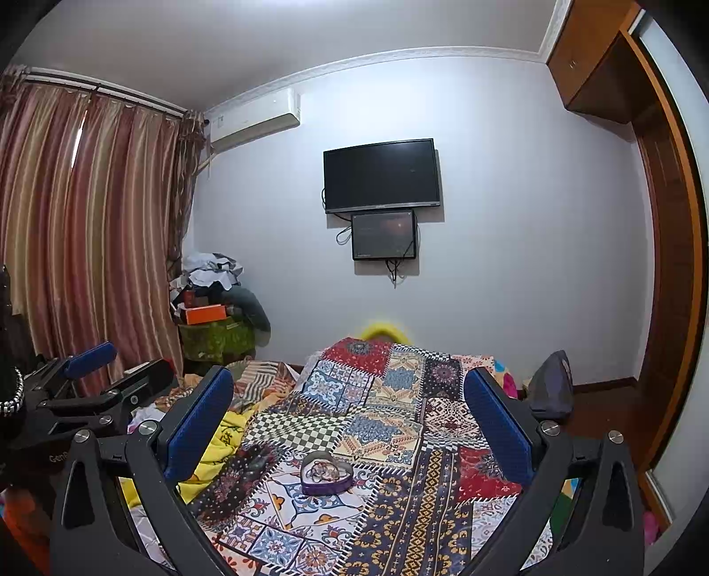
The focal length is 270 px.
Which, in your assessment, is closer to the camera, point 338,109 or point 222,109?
point 338,109

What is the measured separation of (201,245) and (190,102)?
1.416 m

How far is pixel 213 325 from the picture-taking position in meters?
1.671

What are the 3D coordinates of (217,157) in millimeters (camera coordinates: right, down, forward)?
(-1159, -1224, 2061)

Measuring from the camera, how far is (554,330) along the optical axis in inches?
54.48

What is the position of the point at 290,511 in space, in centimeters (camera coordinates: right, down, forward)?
(-9.1, 35.8, 33.5)

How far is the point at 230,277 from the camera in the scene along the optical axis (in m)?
1.842

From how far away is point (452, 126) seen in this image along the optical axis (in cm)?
143.5

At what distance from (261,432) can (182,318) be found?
1431 millimetres

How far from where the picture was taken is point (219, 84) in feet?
5.431

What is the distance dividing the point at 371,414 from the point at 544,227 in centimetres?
152.1

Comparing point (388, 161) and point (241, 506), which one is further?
point (388, 161)

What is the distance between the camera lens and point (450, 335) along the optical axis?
1632 mm

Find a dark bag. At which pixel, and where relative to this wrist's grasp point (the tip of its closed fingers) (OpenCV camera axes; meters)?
(549,385), offset (1.201, 0.512, 1.090)

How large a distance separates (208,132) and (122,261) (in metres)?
1.446

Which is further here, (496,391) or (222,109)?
(222,109)

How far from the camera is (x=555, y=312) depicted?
4.493 feet

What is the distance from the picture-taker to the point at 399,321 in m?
1.730
